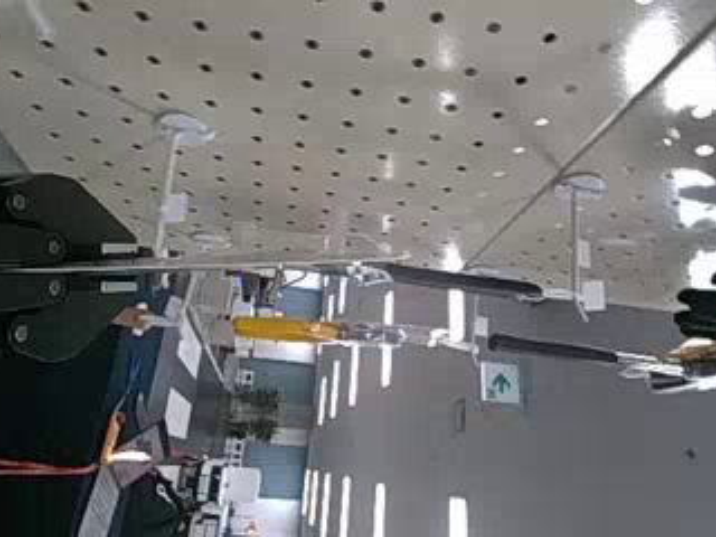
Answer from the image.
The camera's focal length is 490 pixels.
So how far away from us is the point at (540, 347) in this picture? 0.509 m
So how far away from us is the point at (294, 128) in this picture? 0.317 m
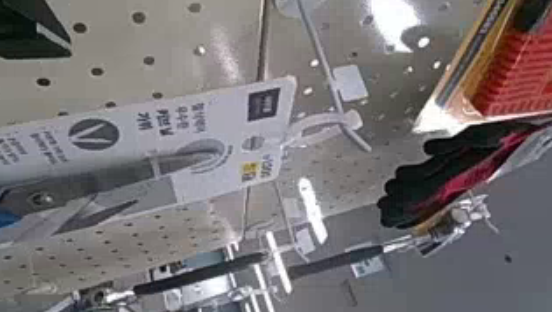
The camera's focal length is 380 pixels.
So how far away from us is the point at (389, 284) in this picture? 2.700 m
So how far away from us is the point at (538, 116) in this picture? 0.372 m
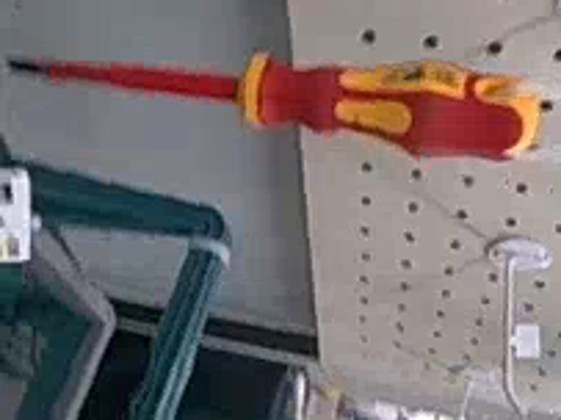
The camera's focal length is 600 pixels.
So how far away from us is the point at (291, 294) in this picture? 0.535 m
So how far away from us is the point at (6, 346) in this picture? 0.384 m
